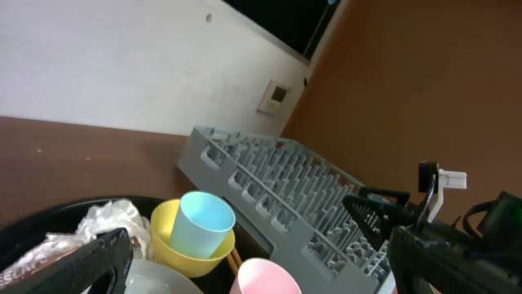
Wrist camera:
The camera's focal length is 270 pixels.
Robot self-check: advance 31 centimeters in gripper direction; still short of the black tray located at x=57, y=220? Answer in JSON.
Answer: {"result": false}
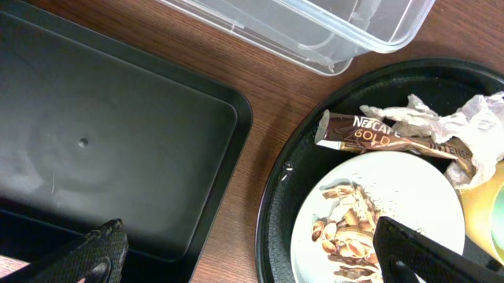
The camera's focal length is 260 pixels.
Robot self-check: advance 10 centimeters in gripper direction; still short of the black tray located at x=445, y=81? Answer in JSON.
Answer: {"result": true}
